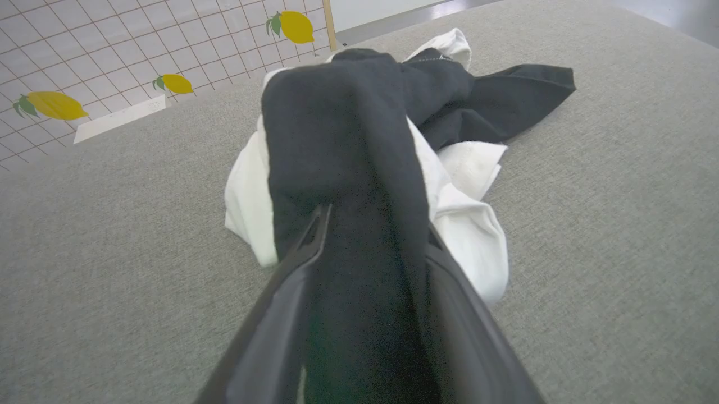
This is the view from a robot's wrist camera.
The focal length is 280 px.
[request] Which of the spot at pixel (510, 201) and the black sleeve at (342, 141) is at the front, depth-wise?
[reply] the black sleeve at (342, 141)
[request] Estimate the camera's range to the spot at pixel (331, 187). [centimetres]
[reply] 10cm
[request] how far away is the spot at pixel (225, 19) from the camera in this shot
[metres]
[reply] 0.64m
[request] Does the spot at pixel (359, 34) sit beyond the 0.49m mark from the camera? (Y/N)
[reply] Y
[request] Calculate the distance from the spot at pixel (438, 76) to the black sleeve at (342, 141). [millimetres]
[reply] 97mm
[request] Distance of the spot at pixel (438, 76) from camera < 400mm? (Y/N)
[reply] Y
